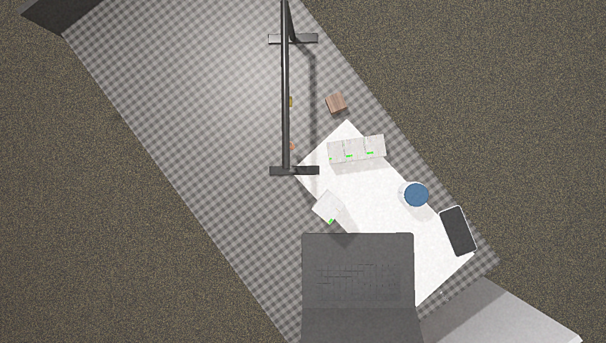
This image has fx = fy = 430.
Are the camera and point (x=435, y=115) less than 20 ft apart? yes
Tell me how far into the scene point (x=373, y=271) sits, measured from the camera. Depth: 4.5 ft.
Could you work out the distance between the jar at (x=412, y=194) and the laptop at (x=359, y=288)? About 1.2 ft apart.
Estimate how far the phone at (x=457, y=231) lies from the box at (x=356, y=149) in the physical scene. 1.4 ft
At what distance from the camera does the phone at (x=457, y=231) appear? Maybe 4.5 ft.
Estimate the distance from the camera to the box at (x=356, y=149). About 4.3 ft from the camera.
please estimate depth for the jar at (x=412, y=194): The camera is 4.1 ft from the jar at (x=412, y=194).
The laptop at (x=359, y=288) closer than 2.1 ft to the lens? no
